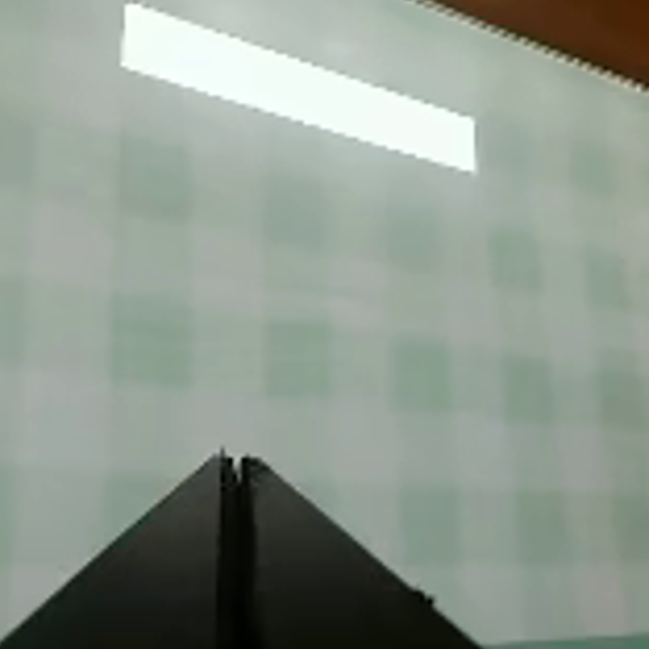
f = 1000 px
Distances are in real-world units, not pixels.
Give an estimate of the distance between the spot at [368, 222] and the spot at [613, 276].
Approximately 19.3 cm.
Give an estimate of the distance between the spot at [47, 214] and the spot at [638, 89].
Approximately 46.3 cm.
Give an estimate of the distance between the spot at [364, 131] and the spot at [538, 576].
Approximately 25.6 cm.
does the spot at [368, 351] sit further than 100 cm away from the lens
True or false?
False
Need the camera-distance difference: the spot at [538, 576] minus the spot at [47, 214].
Approximately 10.5 cm.
